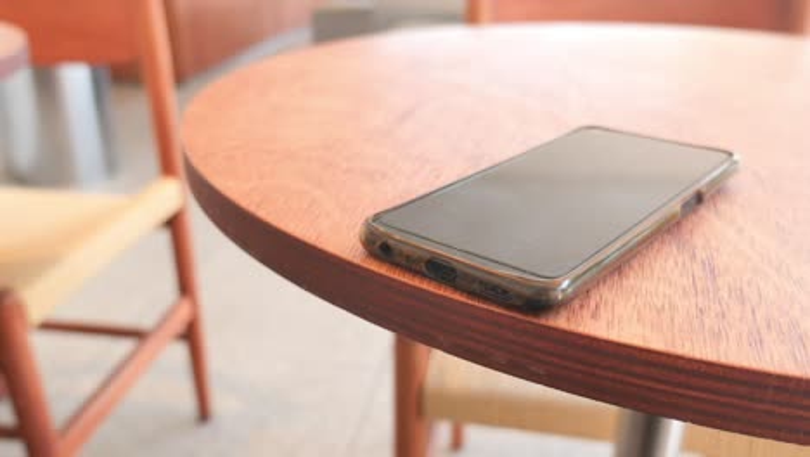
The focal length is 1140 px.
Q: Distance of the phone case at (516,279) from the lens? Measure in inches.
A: I'd say 16.9 in.
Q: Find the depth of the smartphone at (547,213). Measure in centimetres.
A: Maybe 47.1 cm.
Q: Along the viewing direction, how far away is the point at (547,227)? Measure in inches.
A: The depth is 18.1 in.
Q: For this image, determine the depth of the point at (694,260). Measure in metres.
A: Looks like 0.461 m.
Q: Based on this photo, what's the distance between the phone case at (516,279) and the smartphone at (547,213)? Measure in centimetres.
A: Around 5.2 cm, point to point.
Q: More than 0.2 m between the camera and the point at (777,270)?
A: Yes.
